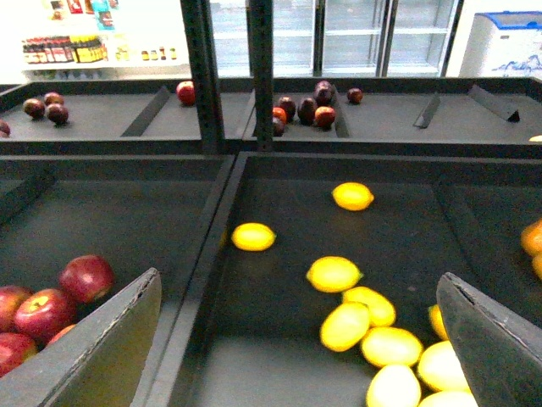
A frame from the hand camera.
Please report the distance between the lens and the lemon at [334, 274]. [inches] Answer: 23.1 inches
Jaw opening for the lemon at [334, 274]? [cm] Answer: 6.4 centimetres
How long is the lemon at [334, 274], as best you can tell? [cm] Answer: 9.8 centimetres
